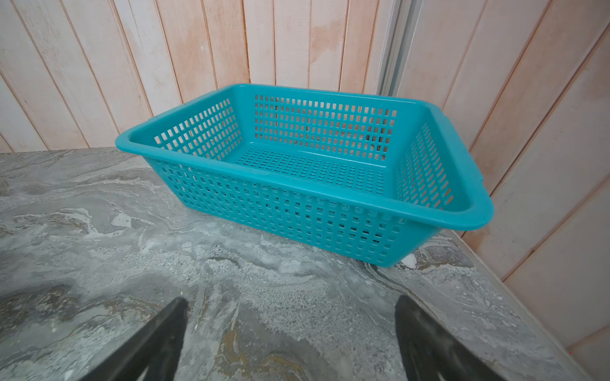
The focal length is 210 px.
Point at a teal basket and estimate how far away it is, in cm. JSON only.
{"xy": [350, 173], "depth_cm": 35.9}
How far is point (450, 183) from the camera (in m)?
0.186
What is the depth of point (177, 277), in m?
0.222
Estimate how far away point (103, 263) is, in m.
0.235
